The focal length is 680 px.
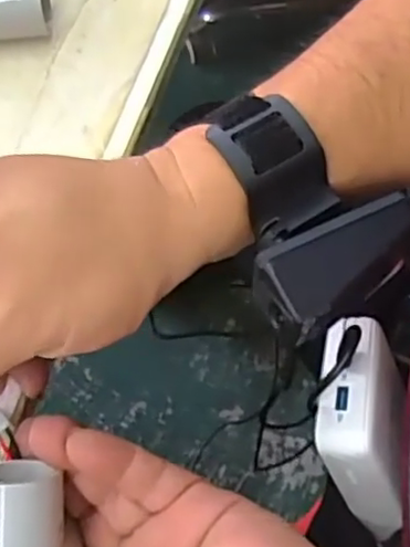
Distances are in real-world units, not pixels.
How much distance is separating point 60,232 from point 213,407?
2.746 ft

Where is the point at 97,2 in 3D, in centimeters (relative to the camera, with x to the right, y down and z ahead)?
(-6.2, -15.5, 37.1)

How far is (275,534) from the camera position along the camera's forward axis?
0.883 ft

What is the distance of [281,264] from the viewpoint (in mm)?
245

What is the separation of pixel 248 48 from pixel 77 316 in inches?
42.16

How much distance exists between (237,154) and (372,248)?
61 mm

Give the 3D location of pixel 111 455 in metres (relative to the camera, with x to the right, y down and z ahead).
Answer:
(-0.035, 0.066, 0.271)

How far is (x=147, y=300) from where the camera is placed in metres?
0.251

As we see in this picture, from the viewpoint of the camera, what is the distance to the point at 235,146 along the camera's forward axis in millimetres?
247

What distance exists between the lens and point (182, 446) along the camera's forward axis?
40.22 inches

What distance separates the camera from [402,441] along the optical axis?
1.127 ft

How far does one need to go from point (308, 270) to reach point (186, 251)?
44mm

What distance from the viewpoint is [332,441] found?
308 millimetres

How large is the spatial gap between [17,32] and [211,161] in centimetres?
17.1

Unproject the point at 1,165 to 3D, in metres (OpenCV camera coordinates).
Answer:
(-0.074, -0.039, 0.243)

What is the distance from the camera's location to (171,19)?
36.8cm

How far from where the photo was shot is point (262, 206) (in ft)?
0.837
